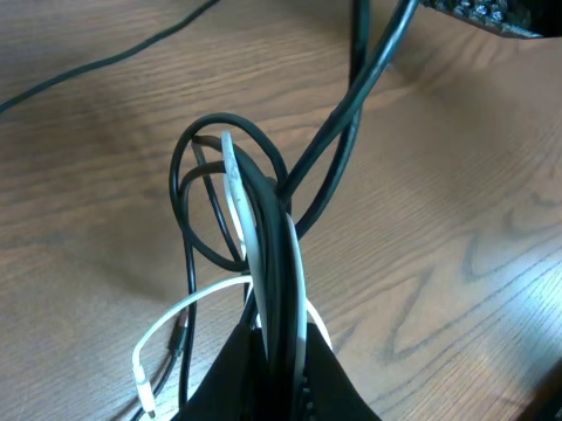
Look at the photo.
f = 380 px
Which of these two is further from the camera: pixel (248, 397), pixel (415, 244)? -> pixel (415, 244)
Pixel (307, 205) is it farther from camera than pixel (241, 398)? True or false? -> true
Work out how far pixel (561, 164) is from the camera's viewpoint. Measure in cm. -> 55
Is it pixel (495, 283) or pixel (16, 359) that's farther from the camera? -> pixel (495, 283)
